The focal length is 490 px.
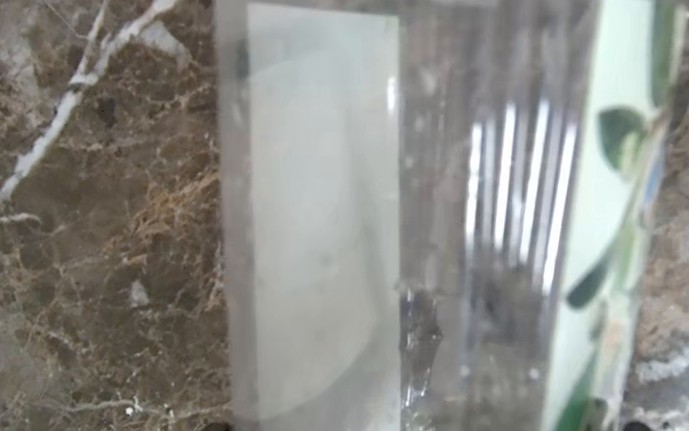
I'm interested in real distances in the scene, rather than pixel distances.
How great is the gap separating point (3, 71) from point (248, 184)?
0.336 ft

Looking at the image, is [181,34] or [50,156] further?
[50,156]

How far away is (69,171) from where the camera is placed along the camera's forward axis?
0.180 metres

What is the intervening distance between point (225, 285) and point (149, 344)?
0.036m

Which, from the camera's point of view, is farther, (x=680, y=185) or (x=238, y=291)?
(x=238, y=291)

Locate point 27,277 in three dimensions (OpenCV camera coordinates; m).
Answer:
(-0.108, 0.019, 0.195)

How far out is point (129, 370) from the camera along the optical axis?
18.1 cm

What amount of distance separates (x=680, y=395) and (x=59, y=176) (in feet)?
0.644

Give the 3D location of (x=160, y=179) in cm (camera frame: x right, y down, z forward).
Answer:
(-5.6, -1.1, 16.5)

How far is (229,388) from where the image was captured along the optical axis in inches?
6.49

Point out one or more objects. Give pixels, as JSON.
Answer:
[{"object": "clear square bottle", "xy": [323, 189]}]

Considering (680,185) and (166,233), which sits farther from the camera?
(166,233)

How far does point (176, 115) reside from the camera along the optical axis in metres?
0.159

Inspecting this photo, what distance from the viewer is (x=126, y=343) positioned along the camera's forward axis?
180 mm

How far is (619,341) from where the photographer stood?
0.105 m

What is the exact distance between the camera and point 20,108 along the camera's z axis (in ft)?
0.608

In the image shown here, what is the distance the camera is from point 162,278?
0.170m

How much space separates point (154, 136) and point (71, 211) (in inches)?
1.67
